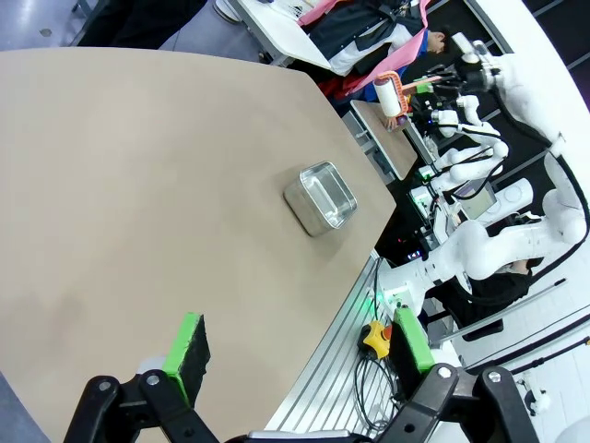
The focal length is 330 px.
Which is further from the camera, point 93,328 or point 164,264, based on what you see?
point 164,264

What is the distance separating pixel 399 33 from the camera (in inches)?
66.08

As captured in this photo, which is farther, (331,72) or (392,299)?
(331,72)

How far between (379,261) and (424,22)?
1.439m

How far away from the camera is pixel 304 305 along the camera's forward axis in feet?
1.717

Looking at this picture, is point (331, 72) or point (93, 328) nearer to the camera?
point (93, 328)

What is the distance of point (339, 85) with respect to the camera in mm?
2127

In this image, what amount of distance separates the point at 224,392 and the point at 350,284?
1.250ft

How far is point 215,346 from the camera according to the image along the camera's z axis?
0.364m

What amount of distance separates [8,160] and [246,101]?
0.526 m

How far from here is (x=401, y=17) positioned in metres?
1.590

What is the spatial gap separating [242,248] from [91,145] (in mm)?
254

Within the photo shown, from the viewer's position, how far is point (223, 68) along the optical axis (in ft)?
2.282

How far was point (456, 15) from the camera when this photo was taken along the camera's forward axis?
142.87 inches

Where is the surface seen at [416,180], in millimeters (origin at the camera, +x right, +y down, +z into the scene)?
(872, -331, 2276)

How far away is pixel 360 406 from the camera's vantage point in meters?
0.721

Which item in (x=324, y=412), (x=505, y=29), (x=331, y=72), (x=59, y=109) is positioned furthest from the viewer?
(x=505, y=29)

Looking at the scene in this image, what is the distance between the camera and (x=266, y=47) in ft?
3.779

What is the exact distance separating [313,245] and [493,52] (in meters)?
4.733

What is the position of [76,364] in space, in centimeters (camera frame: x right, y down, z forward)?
(-19.5, 12.3, 23.8)

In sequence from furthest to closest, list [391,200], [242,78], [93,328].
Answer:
[391,200]
[242,78]
[93,328]

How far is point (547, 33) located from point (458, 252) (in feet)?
14.438

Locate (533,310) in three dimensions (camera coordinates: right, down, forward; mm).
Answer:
(2584, 906, 2894)
